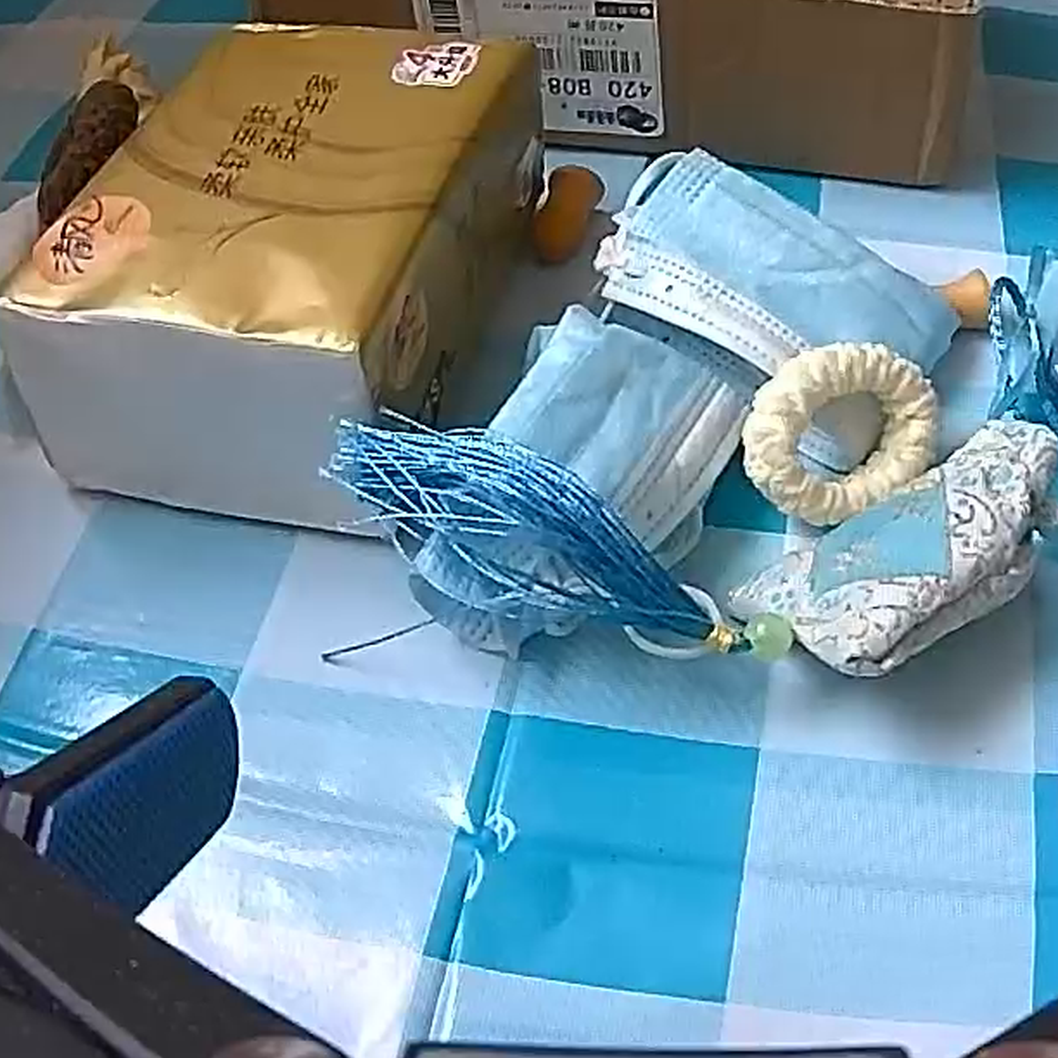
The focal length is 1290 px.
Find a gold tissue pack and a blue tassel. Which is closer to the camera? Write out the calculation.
Gold tissue pack: pixel (301, 234), depth ≈ 27.6 cm
Blue tassel: pixel (512, 514), depth ≈ 24.9 cm
Compare the depths: 24.9 < 27.6
Closer: blue tassel
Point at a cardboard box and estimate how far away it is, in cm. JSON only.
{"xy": [733, 14], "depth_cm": 35.9}
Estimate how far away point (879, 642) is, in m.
0.24
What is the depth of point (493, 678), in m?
0.27
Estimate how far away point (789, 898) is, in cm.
22.9
